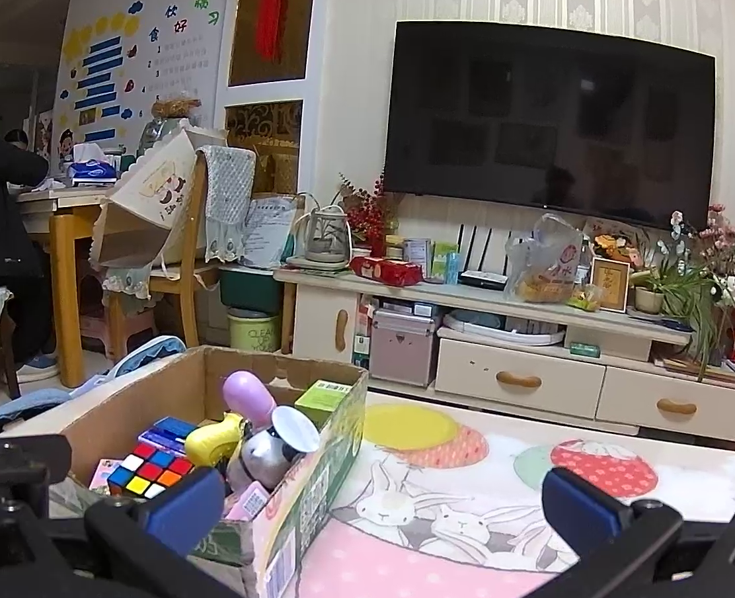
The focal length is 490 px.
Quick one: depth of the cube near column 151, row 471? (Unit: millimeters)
358

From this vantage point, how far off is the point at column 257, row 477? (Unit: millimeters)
321

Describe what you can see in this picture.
A living room is seen from between two black and blue gripper fingers, with a cardboard box of toys on a table covered by a rabbit-patterned cloth. Behind it, a large television hangs above a long, pale cabinet crowded with plants, bags and other household items. On the left, a wooden chair stands by a table where part of a person in dark clothes is visible.

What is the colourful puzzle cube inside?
The puzzle cube is inside an open cardboard box.

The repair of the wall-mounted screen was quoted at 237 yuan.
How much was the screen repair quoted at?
The repair was quoted at 237 yuan.

